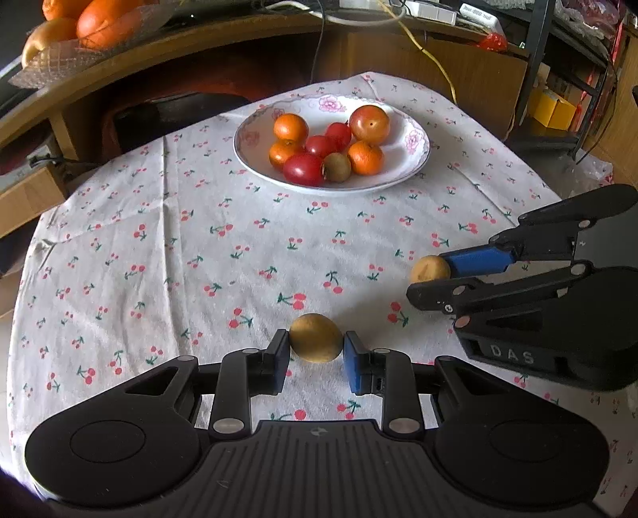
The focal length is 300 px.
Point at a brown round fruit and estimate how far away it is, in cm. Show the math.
Position in the image: (315, 337)
Opposite edges: (316, 313), (316, 362)
Span in pixels = 362 - 313 = 49 px
Physical span: about 2.5 cm
Distance = focal length * physical span / span in pixels = 300 * 2.5 / 49 = 15.3 cm
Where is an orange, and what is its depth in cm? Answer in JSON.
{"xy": [366, 157], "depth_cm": 23.8}
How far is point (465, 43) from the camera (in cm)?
37.1
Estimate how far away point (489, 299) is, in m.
0.12
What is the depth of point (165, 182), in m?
0.27
